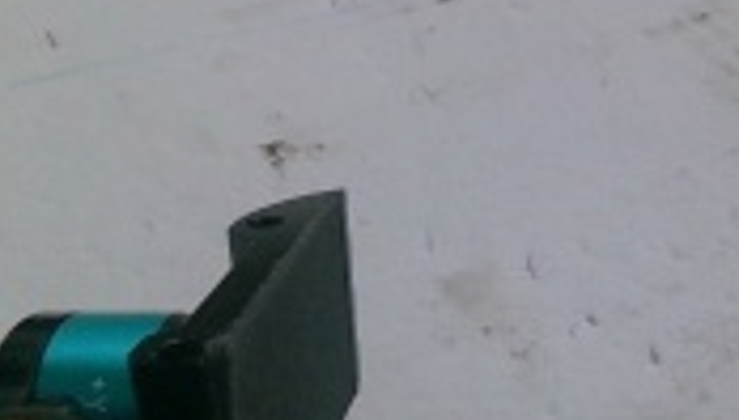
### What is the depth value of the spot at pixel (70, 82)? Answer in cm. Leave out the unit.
21.0

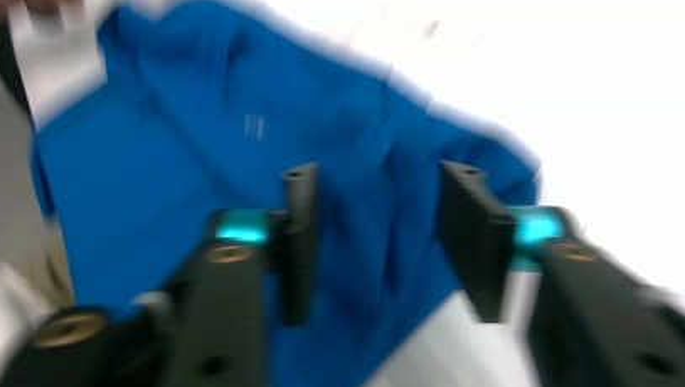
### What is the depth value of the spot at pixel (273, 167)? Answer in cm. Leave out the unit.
19.0

